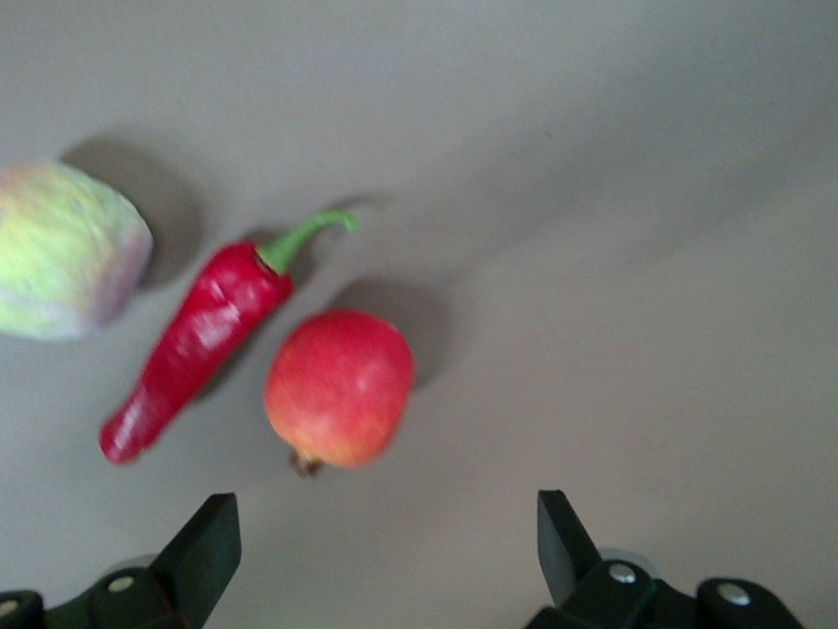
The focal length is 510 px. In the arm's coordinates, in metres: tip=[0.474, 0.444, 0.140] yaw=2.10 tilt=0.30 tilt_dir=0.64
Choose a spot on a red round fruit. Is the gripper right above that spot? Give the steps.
Red round fruit: at (339, 387)
Spot straight below the gripper: (391, 373)
Offset right in the picture ≈ -0.024 m
Offset up in the picture ≈ -0.003 m
Picture right, in the arm's axes = (cos(yaw), sin(yaw)) = (cos(2.10), sin(2.10)) = (-0.505, 0.863)
Picture up, in the arm's axes = (-sin(yaw), cos(yaw)) = (-0.863, -0.505)
Move = offset right * picture right + offset up * picture up = -0.024 * (-0.505, 0.863) + (-0.003) * (-0.863, -0.505) = (0.015, -0.019) m
Goal = tip + move = (0.474, 0.444) + (0.015, -0.019) = (0.489, 0.425) m
Distance to move = sqrt(0.015^2 + (-0.019)^2) = 0.024 m
Lined up (within 0.02 m)? 0.024 >= 0.02, so no
